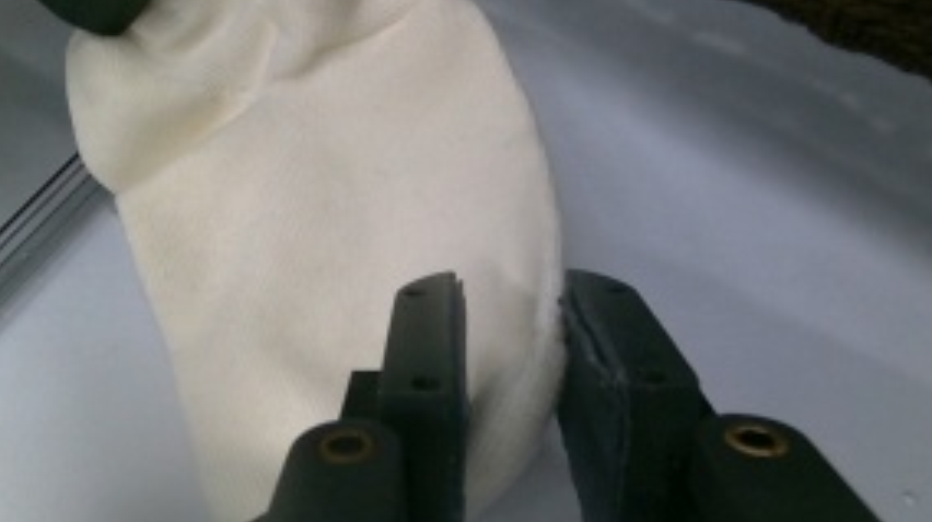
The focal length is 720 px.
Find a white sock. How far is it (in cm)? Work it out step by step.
Pixel: (313, 146)
Endpoints: (145, 288), (536, 143)
Size in pixels = sqrt((536 - 145)^2 + (288 - 143)^2) = 417 px
True size: about 7.4 cm
Depth = focal length * true size / size in pixels = 720 * 7.4 / 417 = 12.8 cm
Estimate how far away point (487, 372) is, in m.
0.095
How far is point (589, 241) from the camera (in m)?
0.143
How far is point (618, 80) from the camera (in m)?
0.156
